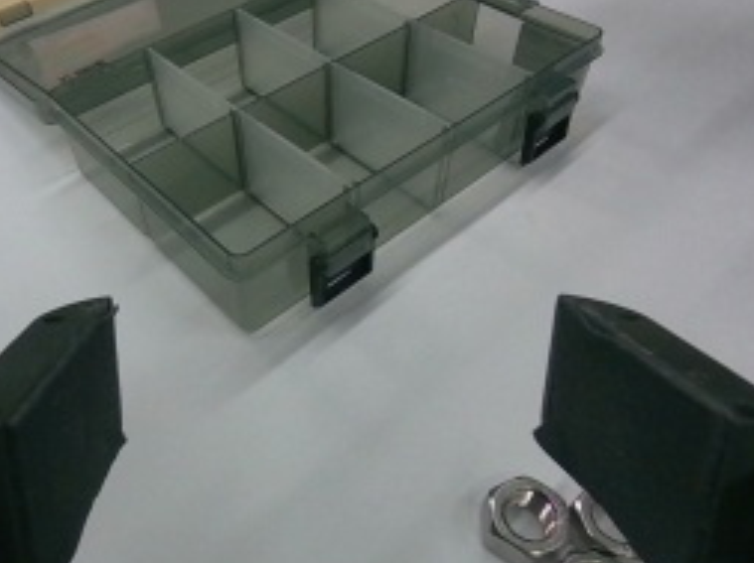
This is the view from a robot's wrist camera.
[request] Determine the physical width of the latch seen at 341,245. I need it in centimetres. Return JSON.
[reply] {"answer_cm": 2.8}
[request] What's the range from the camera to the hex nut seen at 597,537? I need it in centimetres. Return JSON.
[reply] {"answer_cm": 16.6}
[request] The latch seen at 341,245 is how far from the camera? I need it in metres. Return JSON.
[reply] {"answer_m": 0.212}
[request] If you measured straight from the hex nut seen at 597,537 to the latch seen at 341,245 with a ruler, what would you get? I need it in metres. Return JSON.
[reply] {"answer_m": 0.110}
